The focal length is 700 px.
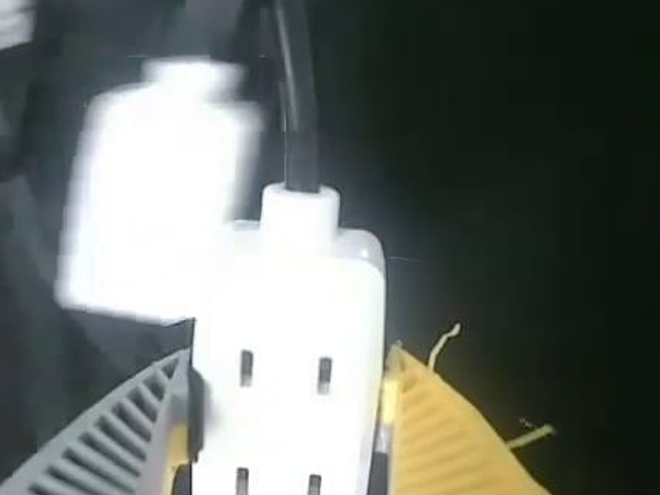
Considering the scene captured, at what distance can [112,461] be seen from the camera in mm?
96

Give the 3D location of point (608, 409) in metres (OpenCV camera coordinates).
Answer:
(0.078, 0.046, 0.203)

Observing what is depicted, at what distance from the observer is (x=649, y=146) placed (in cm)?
17.6

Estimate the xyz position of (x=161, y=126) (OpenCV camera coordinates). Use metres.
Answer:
(-0.035, -0.026, 0.147)

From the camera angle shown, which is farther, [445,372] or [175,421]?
[445,372]

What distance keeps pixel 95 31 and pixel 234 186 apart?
4.7 cm

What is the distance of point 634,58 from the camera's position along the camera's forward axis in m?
0.169

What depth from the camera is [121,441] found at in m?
0.101

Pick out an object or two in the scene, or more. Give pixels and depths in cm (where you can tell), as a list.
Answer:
- black cord [286, 48]
- white outlet block [283, 413]: 12.4 cm

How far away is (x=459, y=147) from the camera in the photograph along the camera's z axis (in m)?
0.173

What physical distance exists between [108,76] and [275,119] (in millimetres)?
40

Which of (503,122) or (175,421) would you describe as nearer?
(175,421)

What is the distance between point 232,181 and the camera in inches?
6.05

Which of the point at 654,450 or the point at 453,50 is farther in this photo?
the point at 654,450

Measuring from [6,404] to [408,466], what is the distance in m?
0.134

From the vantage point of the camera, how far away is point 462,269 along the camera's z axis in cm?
18.5

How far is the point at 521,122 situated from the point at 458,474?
0.100 m

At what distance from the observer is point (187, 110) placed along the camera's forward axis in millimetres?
149
